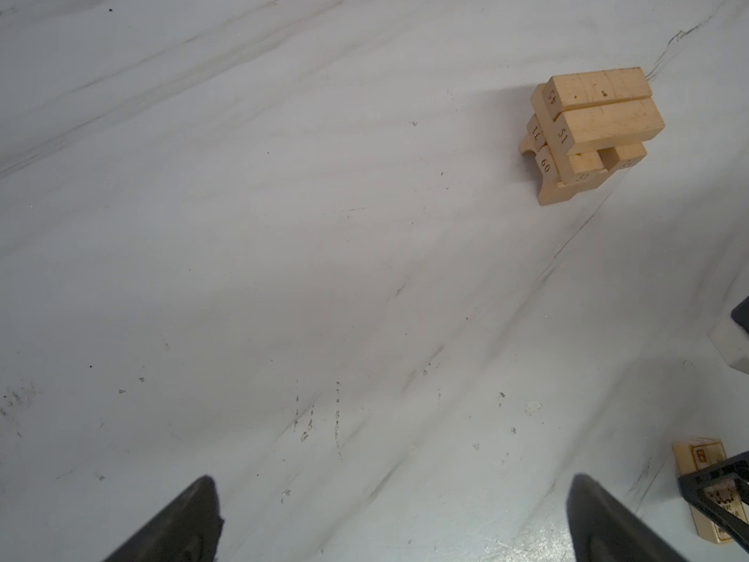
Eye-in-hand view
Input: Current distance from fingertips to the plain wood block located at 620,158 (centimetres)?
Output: 27.9 cm
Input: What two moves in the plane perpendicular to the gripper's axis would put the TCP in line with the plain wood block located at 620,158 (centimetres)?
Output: 17.0 cm right, 5.3 cm up
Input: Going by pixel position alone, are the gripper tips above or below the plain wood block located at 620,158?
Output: below
